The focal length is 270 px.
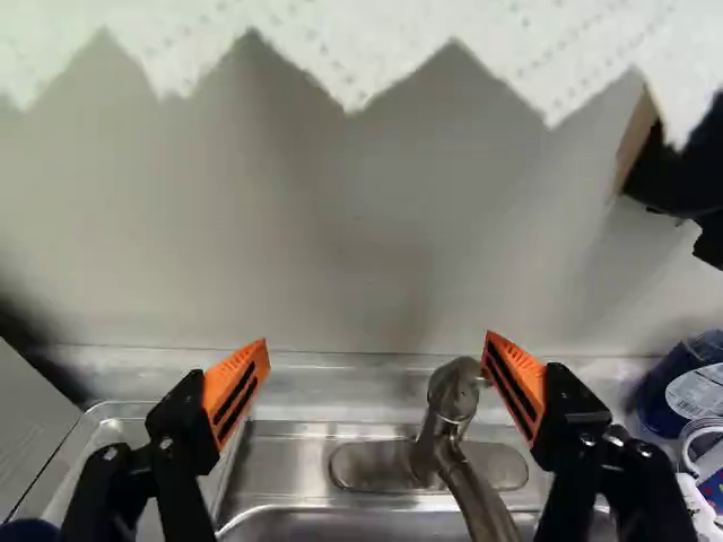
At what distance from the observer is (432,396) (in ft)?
0.856

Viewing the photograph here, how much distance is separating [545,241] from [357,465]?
354mm

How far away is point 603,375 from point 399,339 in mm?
302

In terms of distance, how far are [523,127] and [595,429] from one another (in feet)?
0.712

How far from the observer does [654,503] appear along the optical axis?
0.267 ft

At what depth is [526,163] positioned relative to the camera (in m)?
0.233

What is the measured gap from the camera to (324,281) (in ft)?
1.027

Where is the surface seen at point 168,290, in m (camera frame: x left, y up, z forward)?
(0.243, -0.010, 0.322)

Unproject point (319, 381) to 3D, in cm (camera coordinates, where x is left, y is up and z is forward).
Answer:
(7.5, -14.1, 38.7)

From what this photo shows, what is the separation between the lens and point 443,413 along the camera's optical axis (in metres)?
0.255

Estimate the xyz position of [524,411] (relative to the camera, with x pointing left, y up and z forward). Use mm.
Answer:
(-73, -62, 129)

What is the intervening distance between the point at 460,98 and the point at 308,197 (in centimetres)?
14.8

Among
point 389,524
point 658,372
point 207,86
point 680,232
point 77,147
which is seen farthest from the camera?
point 658,372

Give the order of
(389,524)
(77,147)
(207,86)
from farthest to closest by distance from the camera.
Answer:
(389,524) → (77,147) → (207,86)

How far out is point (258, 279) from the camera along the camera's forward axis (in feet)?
1.022

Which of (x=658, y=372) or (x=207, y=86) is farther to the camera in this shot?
(x=658, y=372)

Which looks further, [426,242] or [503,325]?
[503,325]

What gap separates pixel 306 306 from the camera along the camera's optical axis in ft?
1.106

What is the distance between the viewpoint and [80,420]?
36.2 centimetres

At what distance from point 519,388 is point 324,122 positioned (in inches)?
8.93

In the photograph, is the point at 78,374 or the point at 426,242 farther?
the point at 78,374

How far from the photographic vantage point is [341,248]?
28.7 cm

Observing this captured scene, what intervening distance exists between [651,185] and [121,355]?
637 millimetres
